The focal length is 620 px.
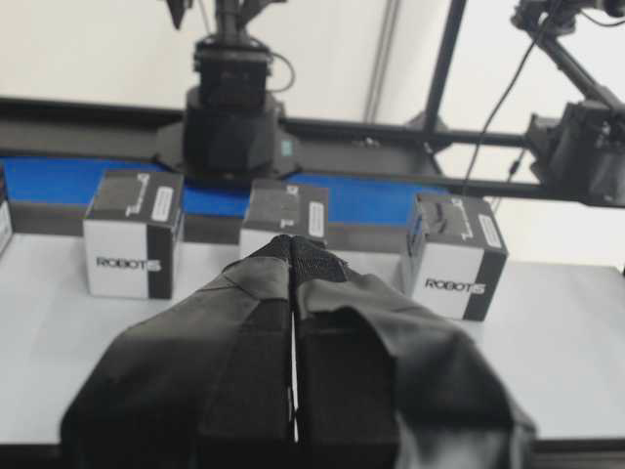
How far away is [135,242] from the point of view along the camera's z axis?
345mm

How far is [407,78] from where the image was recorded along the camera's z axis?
153.0 cm

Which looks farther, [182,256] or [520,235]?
[520,235]

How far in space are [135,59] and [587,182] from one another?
3.497ft

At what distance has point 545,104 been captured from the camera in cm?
165.2

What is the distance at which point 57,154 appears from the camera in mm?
797

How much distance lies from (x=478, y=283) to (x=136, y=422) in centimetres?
33.6

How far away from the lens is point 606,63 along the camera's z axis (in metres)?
1.592

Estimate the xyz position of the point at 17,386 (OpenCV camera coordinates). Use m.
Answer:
(-0.139, 0.077, 0.303)

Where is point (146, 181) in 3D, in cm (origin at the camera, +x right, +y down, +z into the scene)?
(-9.4, -3.0, 37.7)

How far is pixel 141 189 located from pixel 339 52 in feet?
3.934

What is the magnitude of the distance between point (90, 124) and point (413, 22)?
2.817 ft

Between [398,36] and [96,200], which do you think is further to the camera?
[398,36]

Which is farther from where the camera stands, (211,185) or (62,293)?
(211,185)

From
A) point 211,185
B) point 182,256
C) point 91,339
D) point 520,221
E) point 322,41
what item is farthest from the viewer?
point 520,221

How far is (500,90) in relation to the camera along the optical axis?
159.4cm

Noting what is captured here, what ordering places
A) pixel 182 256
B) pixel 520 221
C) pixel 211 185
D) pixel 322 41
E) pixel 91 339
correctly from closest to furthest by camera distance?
pixel 91 339 → pixel 182 256 → pixel 211 185 → pixel 322 41 → pixel 520 221

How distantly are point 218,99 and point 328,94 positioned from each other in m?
0.801

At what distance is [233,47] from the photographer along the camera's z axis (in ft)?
2.505

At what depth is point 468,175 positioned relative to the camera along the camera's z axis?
0.830 metres

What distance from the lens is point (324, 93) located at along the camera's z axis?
5.061ft

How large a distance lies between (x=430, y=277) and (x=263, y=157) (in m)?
0.483

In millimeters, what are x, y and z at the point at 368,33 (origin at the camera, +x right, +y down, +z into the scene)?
(158, -461, 1459)
